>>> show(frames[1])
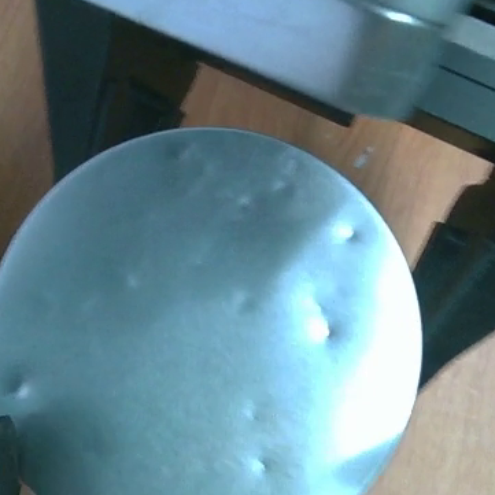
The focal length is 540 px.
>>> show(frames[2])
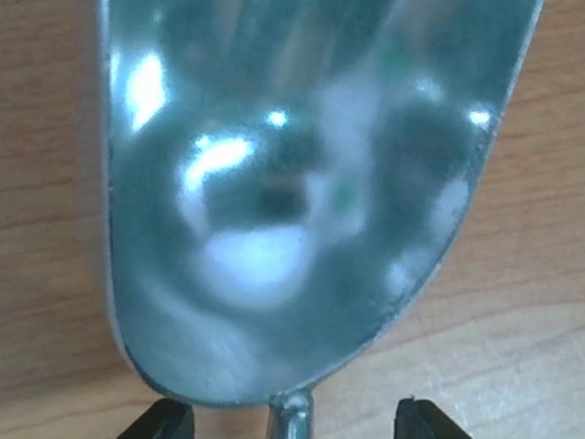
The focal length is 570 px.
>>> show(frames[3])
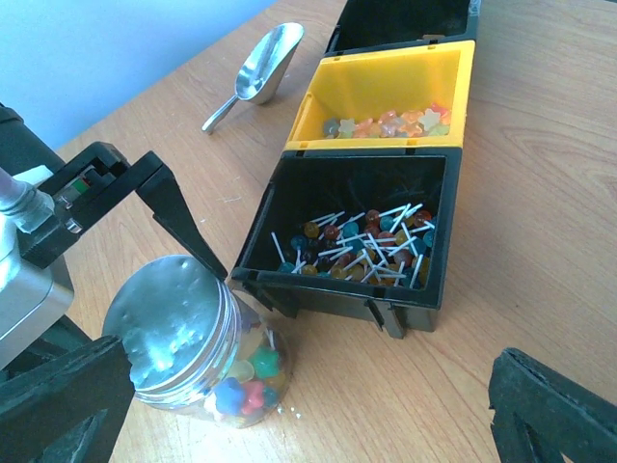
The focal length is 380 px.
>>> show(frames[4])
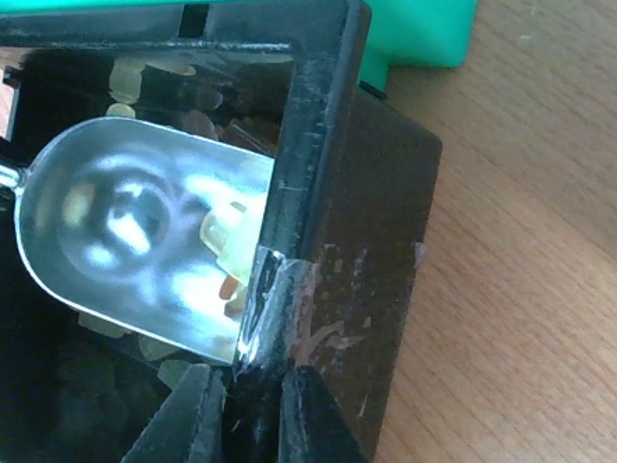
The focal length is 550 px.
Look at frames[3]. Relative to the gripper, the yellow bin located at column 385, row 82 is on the right.
